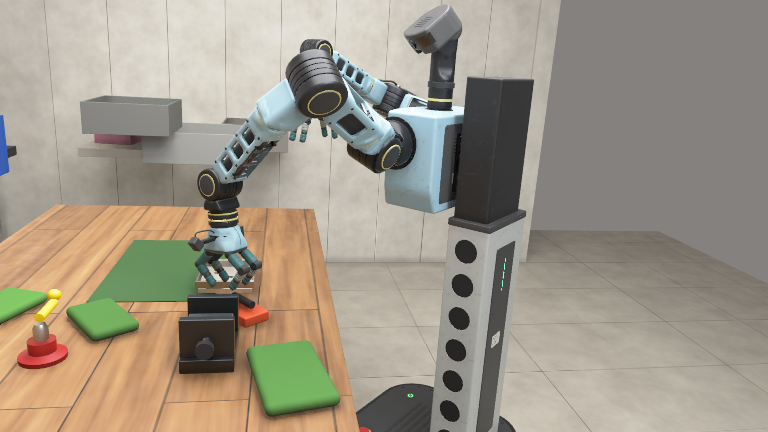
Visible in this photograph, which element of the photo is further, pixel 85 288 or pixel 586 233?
pixel 586 233

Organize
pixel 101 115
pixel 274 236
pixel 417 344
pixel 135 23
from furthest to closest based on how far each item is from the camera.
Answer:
pixel 135 23, pixel 417 344, pixel 101 115, pixel 274 236

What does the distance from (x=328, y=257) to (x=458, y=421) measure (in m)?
2.256

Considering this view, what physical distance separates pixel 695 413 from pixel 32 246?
2.357 m

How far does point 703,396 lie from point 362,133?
2.039 m

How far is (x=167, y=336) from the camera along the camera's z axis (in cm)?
110.0

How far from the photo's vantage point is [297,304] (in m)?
1.276

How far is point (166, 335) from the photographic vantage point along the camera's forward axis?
110.4 cm

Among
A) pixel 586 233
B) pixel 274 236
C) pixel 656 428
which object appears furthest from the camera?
pixel 586 233

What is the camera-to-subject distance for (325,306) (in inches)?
50.20

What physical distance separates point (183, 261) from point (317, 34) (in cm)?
210.1

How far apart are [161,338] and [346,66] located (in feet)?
2.857

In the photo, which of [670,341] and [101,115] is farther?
[670,341]

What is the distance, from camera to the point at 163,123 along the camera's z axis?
7.898ft

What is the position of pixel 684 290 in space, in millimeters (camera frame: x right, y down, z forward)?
(1835, 455, 3533)

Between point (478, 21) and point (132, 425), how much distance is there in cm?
305.3

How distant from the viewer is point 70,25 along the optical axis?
3.023m

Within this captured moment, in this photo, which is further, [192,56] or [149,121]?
[192,56]

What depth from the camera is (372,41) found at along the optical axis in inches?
130.00

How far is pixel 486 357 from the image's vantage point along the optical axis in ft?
4.665

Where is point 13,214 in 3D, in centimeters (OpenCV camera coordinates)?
(-206.8, -0.8, 322.9)

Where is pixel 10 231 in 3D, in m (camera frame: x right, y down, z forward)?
(-2.099, 0.087, 3.251)

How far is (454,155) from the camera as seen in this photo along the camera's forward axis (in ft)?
4.422
